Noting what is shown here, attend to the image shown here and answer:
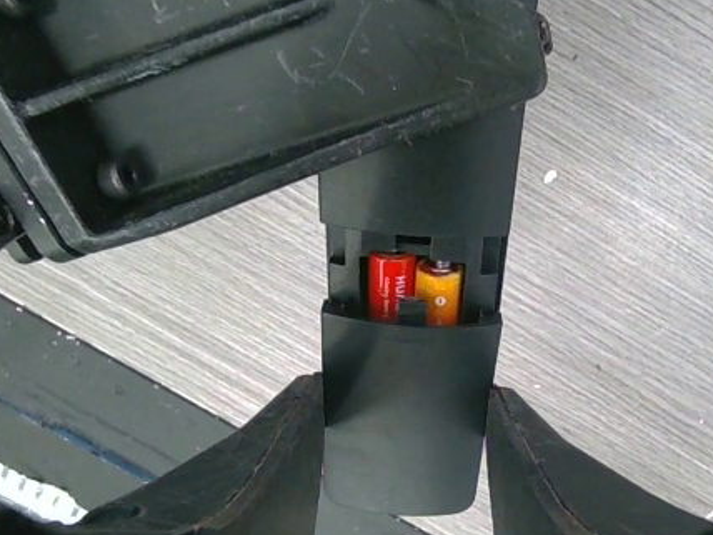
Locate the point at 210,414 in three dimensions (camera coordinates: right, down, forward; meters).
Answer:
(-0.075, 0.076, 0.339)

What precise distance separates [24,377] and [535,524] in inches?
13.44

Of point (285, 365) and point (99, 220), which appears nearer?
point (99, 220)

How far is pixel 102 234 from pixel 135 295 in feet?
0.736

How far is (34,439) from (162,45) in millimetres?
324

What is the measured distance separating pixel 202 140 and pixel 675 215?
0.206m

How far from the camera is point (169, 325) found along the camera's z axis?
1.066ft

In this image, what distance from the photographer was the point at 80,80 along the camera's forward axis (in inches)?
4.14

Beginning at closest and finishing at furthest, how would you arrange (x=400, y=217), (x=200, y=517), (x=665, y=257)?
(x=200, y=517) < (x=400, y=217) < (x=665, y=257)

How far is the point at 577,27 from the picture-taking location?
23.8 centimetres

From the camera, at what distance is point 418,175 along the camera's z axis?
0.122 m

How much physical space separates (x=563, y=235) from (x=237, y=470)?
0.680ft

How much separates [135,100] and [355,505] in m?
0.102

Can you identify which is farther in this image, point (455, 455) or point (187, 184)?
point (455, 455)

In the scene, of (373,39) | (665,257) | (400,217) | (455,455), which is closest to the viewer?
(373,39)

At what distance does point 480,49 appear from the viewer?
0.339 feet

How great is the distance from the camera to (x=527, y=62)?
0.104 metres

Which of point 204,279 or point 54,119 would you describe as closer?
point 54,119

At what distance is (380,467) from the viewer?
0.148 m

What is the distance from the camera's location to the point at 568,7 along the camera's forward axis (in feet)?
0.778

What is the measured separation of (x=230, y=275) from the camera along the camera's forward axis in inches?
12.11

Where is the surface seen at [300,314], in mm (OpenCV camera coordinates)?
(-25, 22, 306)

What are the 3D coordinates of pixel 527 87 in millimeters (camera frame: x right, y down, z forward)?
(28, -29, 106)
